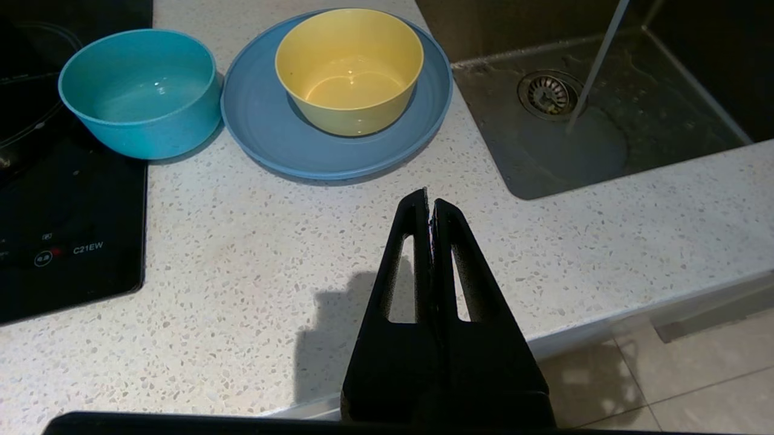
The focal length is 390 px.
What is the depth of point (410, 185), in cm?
31.9
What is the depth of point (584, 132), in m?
0.618
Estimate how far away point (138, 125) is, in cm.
27.8
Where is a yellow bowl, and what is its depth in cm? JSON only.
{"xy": [350, 69], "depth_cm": 36.4}
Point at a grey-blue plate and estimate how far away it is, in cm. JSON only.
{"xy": [266, 130], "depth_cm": 33.0}
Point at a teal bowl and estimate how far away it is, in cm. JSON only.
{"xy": [140, 93], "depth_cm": 35.3}
